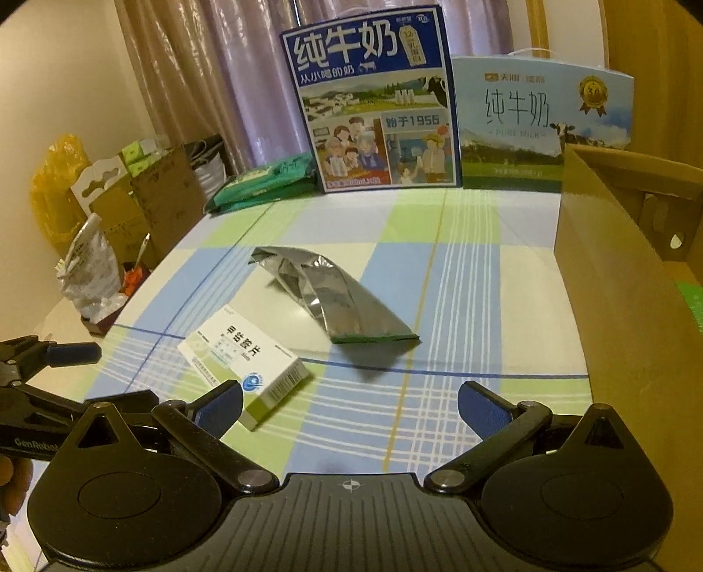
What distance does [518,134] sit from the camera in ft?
1.247

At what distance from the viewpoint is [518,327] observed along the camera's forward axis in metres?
0.260

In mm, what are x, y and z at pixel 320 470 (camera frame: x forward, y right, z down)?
(203, -22, 128)

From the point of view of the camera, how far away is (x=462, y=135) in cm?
41.0

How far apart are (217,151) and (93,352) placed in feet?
4.672

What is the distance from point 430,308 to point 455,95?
296 mm

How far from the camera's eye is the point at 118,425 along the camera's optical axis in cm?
5.9

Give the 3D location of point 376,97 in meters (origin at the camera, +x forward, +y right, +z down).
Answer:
(0.406, 0.035, -0.263)

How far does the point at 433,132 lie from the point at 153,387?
0.476 metres

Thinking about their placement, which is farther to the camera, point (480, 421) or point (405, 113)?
point (405, 113)

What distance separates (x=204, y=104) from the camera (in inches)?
53.10

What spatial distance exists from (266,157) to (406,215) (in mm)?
1304

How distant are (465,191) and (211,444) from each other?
1.568 feet

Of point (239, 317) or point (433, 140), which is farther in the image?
point (433, 140)

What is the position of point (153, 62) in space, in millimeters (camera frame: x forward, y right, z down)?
(1239, -1068, -1236)

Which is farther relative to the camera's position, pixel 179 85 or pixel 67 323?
pixel 179 85

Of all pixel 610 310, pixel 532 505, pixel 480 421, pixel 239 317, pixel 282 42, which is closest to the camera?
pixel 532 505

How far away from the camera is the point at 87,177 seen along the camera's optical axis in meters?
1.013

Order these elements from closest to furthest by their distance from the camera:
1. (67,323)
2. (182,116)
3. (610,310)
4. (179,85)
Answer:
(610,310), (67,323), (179,85), (182,116)

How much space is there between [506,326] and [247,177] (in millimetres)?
482

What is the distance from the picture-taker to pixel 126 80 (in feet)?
4.251

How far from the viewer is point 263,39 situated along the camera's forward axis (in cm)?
110.5

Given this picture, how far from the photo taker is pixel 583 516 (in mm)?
35
